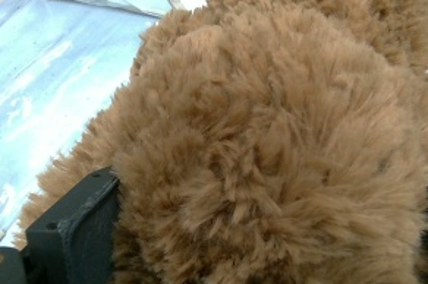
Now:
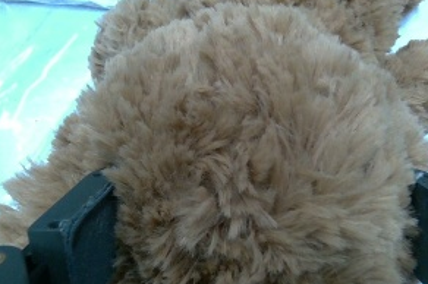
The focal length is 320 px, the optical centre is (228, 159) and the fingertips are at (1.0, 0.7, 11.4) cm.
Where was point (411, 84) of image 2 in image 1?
out of view
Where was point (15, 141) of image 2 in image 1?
[44, 133]
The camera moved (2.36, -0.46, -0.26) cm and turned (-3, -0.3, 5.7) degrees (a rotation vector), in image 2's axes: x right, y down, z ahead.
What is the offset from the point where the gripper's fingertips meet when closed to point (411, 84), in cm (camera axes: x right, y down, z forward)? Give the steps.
Same point in image 1: out of view, so can't triangulate
Depth: about 14.4 cm
Right of the camera = (x - centre x) * depth / focal length = (411 - 228) * 14.4 / 320 = 8.2 cm
Down from the camera = (y - centre y) * depth / focal length = (84 - 159) * 14.4 / 320 = -3.4 cm
From the fingertips = (right, down, depth) - fingertips = (8.2, -3.4, 14.4) - (1.0, 0.7, 11.4) = (7.2, -4.1, 3.0) cm
Between the fingers? no
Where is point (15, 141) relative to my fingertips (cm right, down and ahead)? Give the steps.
Same point in image 1: (44, 133)
Lens distortion: small
Without the rotation = (44, 133) rotated by (3, 0.3, -5.7) degrees = (43, 135)
Parallax in x = 43 - 15 = 28 px
Pixels from centre = 43 - 228 = -185 px
Depth = (focal length * move right - pixels from centre * move ahead) / parallax = (320 * 2.36 - (-185) * (-0.26)) / 28 = (755.2 - 48.1) / 28 = 707.1 / 28 = 25.3 cm
Right of the camera: about -17.1 cm
Down from the camera: about -1.5 cm
From the fingertips = (right, down, depth) - fingertips = (-17.1, -1.5, 25.3) - (1.0, 0.7, 11.4) = (-18.1, -2.2, 13.9) cm
Between the fingers? no
